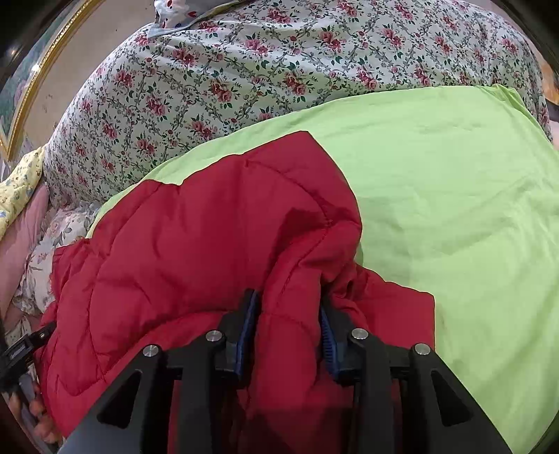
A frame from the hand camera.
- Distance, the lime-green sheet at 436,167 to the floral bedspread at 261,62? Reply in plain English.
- The straight-line distance between the lime-green sheet at 436,167 and the floral bedspread at 261,62 is 33.9 cm.
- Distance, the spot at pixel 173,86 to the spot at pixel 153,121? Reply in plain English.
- The straight-line distance between the spot at pixel 173,86 and the spot at pixel 153,121 is 9.1 cm.
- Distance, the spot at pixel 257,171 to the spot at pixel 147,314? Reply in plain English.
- The straight-line distance between the spot at pixel 257,171 and the spot at pixel 147,314 is 10.9 cm.
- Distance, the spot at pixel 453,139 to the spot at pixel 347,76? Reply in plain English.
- The straight-line distance between the spot at pixel 453,139 and the spot at pixel 347,76 is 23.2 cm.
